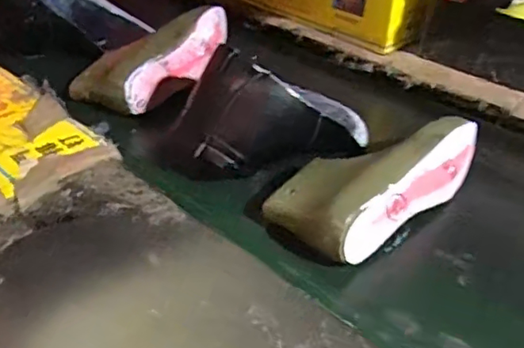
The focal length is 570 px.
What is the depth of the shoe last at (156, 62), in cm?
81.5
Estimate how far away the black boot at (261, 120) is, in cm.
67.4
